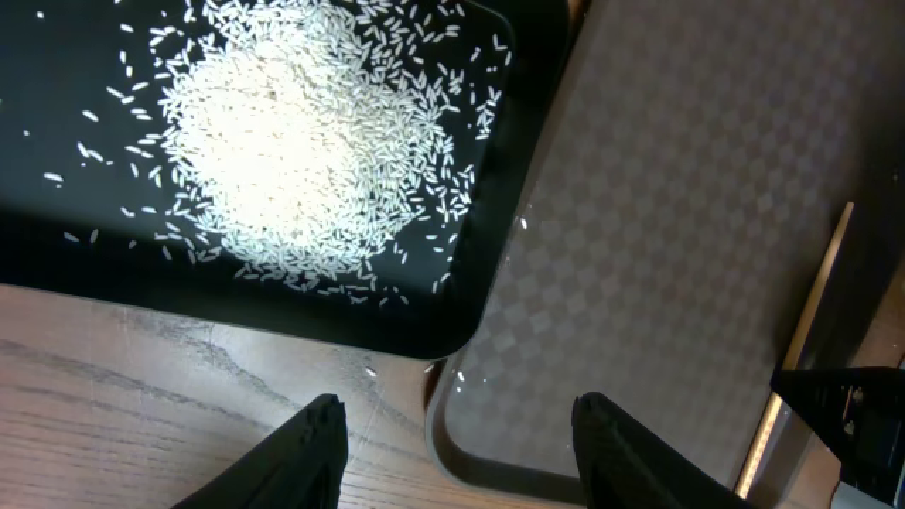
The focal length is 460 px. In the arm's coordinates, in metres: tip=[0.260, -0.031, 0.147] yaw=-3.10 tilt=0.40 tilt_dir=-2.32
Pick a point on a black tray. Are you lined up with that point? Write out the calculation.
Black tray: pixel (61, 48)
Going straight down, the gripper lands at: (369, 269)
Error right in the image ≈ -0.125 m
Error up in the image ≈ 0.101 m
Image right, in the arm's axes = (cos(yaw), sin(yaw)) = (cos(-3.10), sin(-3.10)) = (-0.999, -0.042)
Image up, in the arm's axes = (-sin(yaw), cos(yaw)) = (0.042, -0.999)
Move = error right × image right + error up × image up = -0.125 × (-0.999, -0.042) + 0.101 × (0.042, -0.999) = (0.129, -0.096) m
New position = tip + move = (0.260, -0.031) + (0.129, -0.096) = (0.389, -0.127) m
Length of the move = √(0.129² + (-0.096)²) = 0.161 m
Lined up (within 0.02 m)? 0.161 ≥ 0.02, so no
